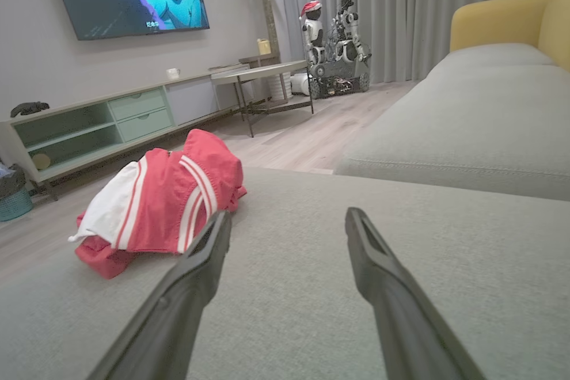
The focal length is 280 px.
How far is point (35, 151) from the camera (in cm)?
170.3
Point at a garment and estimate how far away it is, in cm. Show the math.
Pixel: (147, 215)
Opposite edges: (87, 263), (228, 149)
Apparent size = √((228 − 87)² + (263 − 149)²) = 181 px
Physical size ≈ 21.3 cm
Distance from the camera = focal length × physical size ÷ apparent size = 280 × 21.3 ÷ 181 = 33.0 cm
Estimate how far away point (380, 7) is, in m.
3.153
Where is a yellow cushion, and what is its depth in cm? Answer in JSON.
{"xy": [569, 9], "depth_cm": 118.9}
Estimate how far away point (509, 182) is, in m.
0.458
